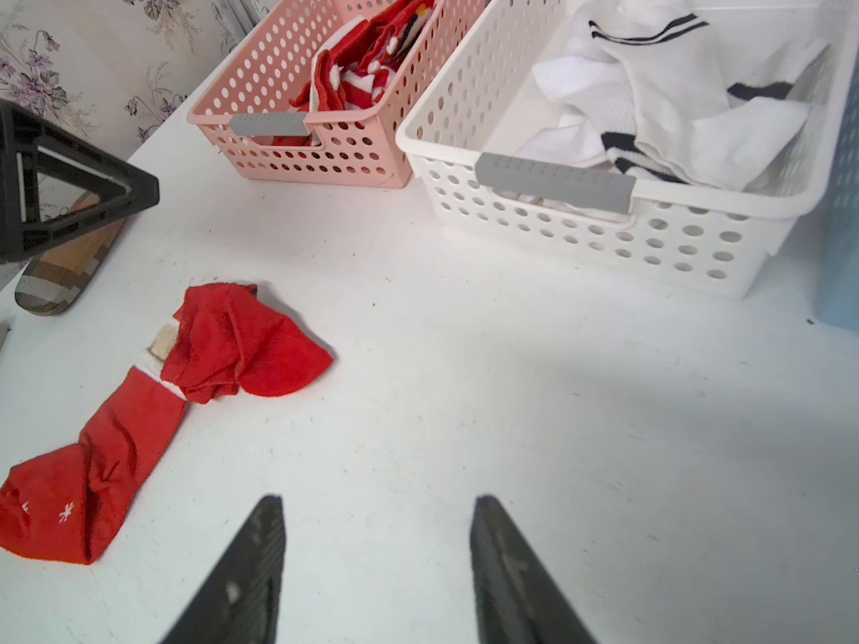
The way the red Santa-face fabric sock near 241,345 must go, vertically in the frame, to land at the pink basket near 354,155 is up.
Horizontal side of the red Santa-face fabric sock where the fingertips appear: right
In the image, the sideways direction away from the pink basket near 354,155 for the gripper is right.
